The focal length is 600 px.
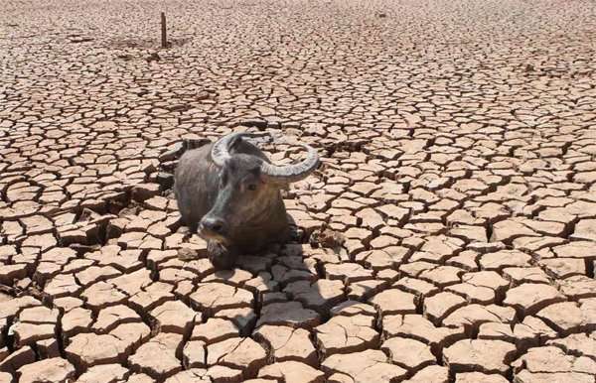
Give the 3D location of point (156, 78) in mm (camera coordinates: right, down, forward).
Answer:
(-2106, -1677, 8984)

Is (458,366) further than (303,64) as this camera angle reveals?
No

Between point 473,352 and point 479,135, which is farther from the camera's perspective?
point 479,135

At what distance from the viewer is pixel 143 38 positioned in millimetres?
12391

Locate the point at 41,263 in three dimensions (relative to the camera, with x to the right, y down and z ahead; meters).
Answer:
(-1.66, 0.47, 3.91)

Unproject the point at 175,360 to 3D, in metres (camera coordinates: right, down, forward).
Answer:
(-0.61, 0.84, 3.00)

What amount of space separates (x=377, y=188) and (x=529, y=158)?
1.60m

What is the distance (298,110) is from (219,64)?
3.05 m

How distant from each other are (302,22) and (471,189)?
10.2 meters

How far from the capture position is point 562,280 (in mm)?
3604

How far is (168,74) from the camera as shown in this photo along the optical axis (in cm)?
925

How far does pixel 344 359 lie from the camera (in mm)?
2986

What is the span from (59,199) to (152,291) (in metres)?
1.73

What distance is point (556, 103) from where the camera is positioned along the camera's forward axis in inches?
290

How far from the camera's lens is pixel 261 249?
3.98 metres

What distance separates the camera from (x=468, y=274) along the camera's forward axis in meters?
3.71

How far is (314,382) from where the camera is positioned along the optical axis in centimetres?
285

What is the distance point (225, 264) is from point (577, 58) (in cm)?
828

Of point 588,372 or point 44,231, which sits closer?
point 588,372

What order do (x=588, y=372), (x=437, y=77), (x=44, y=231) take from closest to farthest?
(x=588, y=372)
(x=44, y=231)
(x=437, y=77)

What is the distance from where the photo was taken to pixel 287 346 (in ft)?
10.1

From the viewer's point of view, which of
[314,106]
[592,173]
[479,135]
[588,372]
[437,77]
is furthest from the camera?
[437,77]

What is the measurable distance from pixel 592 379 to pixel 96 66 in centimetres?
882
